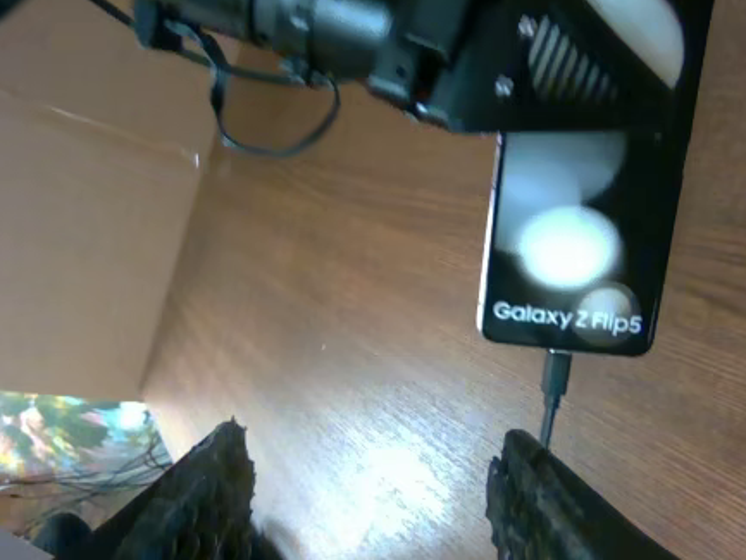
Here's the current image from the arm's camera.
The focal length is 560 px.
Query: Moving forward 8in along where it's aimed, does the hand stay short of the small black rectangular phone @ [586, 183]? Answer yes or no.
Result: No.
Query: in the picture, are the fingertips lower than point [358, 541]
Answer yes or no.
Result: No.
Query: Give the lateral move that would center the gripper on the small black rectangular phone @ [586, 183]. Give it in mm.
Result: Right 82mm.
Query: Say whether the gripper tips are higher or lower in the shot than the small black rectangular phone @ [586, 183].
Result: Lower.
